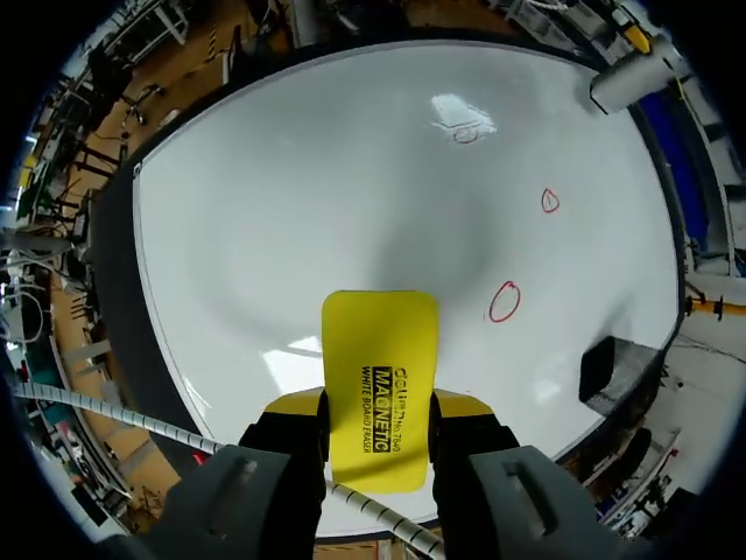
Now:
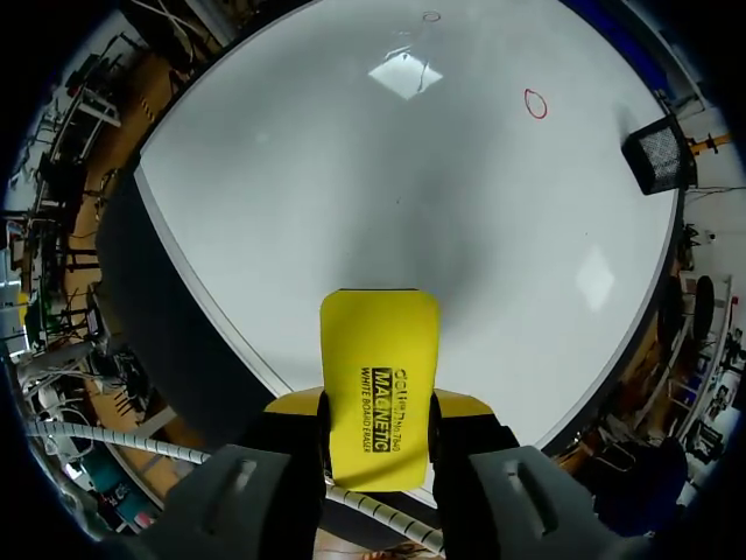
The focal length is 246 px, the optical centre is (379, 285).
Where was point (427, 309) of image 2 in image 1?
moved
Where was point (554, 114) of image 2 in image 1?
[519, 317]
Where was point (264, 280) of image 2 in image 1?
[204, 364]
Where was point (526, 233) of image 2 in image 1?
hidden
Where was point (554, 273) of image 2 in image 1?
hidden
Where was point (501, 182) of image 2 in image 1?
hidden
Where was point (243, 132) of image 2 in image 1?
[214, 225]
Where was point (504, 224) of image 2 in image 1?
hidden
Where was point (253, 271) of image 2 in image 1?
[198, 353]
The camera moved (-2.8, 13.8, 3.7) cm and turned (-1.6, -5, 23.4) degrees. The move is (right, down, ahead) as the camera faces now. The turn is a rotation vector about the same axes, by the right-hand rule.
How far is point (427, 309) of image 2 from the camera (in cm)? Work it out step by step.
In image 1: it moved, so can't triangulate
Depth ≈ 9.9 cm
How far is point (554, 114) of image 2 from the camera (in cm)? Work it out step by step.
In image 1: (519, 317)
Lens distortion: too large to triangulate
Depth ≈ 15.4 cm
